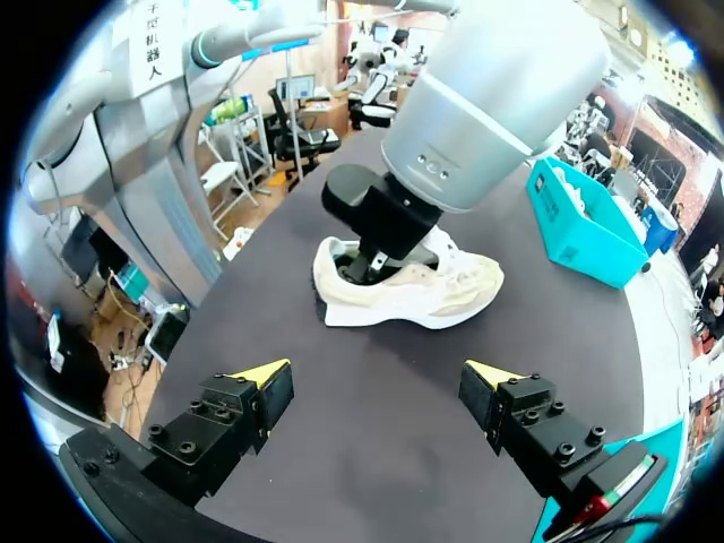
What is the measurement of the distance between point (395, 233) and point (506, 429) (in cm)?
17.9

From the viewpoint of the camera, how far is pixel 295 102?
2.24 metres

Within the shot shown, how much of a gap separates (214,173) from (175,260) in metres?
1.21

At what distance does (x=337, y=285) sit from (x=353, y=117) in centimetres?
336.9

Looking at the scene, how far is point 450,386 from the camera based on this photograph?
29.2 centimetres

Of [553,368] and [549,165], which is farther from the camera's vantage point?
[549,165]

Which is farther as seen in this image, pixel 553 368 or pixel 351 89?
pixel 351 89

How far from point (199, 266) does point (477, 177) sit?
76.2 cm

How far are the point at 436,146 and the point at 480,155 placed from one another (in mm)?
27

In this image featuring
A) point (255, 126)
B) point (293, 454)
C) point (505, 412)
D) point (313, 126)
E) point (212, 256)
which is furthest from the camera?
point (313, 126)

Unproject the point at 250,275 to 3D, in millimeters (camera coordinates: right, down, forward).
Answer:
(-230, -5, 389)

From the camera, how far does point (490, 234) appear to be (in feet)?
1.58

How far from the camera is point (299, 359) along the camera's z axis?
1.006 ft

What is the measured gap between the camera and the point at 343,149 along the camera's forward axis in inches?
28.11

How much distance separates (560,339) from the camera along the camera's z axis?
0.33m

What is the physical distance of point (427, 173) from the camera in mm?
143

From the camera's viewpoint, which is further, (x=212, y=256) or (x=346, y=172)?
(x=212, y=256)

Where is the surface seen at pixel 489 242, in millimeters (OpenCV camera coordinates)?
(238, -76, 466)

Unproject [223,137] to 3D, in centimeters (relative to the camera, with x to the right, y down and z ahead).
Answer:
(-126.3, -115.4, 139.5)

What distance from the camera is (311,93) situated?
6.702ft

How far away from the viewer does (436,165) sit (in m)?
0.14

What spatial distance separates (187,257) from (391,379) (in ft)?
2.15

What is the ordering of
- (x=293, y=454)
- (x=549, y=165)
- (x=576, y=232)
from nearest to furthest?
(x=293, y=454)
(x=576, y=232)
(x=549, y=165)
